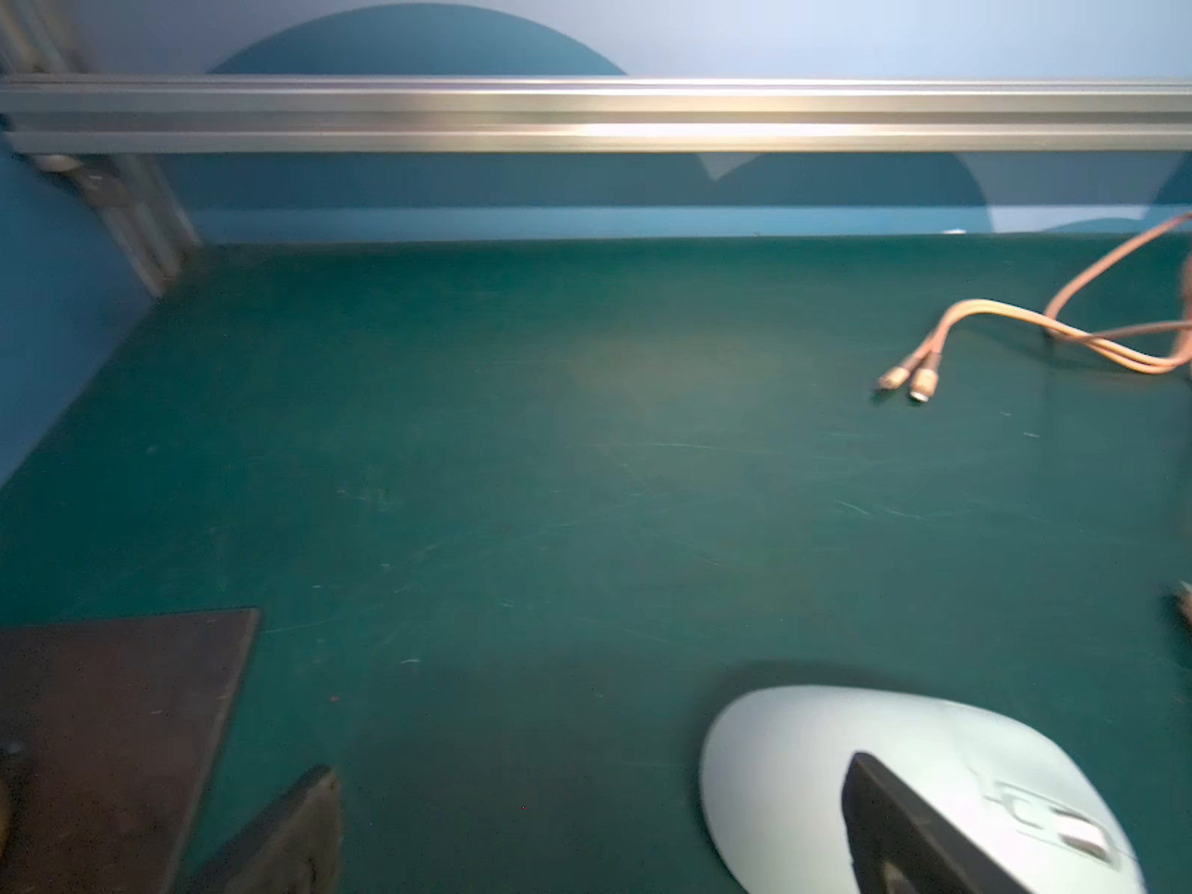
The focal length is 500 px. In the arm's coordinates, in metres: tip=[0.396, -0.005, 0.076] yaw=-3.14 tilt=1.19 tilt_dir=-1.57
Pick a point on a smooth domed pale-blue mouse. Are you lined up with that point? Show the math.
Smooth domed pale-blue mouse: pixel (787, 765)
Going straight down, the gripper lands at: (583, 834)
Error right in the image ≈ 0.056 m
Error up in the image ≈ 0.012 m
Image right, in the arm's axes = (cos(yaw), sin(yaw)) = (cos(-3.14), sin(-3.14)) = (-1.000, -0.002)
Image up, in the arm's axes = (-sin(yaw), cos(yaw)) = (0.002, -1.000)
Move = error right · image right + error up · image up = 0.056 · (-1.000, -0.002) + 0.012 · (0.002, -1.000) = (-0.056, -0.012) m
Goal = tip + move = (0.396, -0.005) + (-0.056, -0.012) = (0.340, -0.017) m
Distance to move = √((-0.056)² + (-0.012)²) = 0.057 m
Lined up (within 0.02 m)? 0.057 ≥ 0.02, so no
